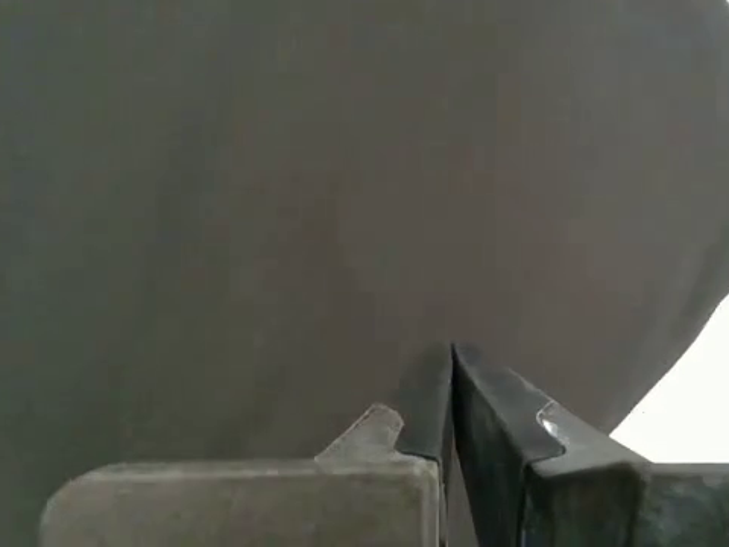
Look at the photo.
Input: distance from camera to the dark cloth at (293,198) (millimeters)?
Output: Roughly 173 millimeters
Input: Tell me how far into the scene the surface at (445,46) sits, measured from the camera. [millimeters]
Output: Roughly 193 millimeters
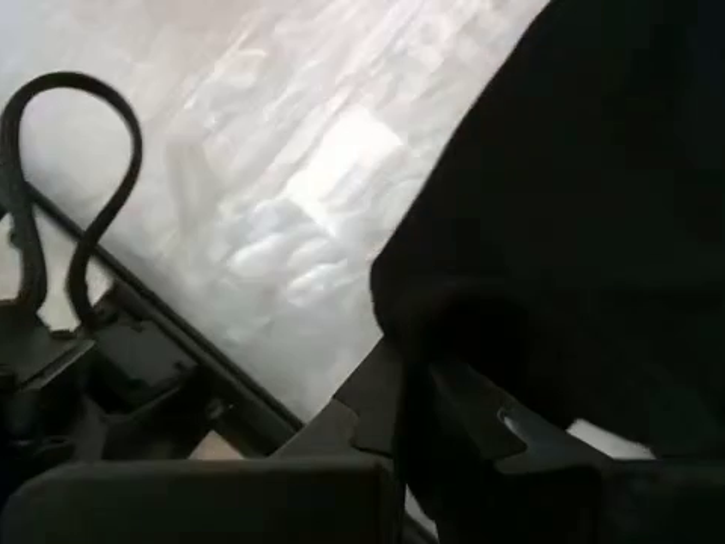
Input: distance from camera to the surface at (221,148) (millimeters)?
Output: Roughly 223 millimeters
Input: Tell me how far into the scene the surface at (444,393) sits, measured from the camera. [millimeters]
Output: Roughly 77 millimeters
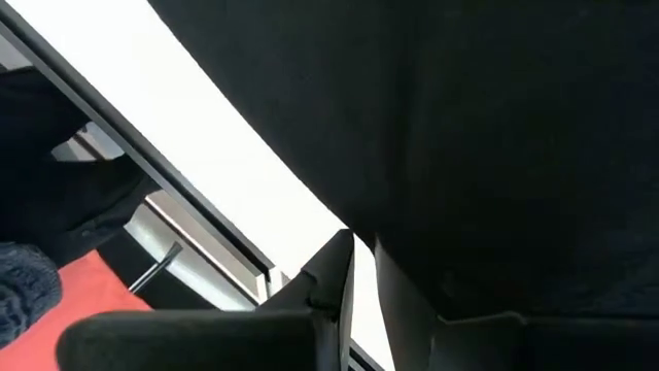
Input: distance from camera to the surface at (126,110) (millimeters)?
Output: Roughly 133 millimeters
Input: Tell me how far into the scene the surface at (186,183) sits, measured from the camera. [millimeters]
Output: Roughly 141 millimeters
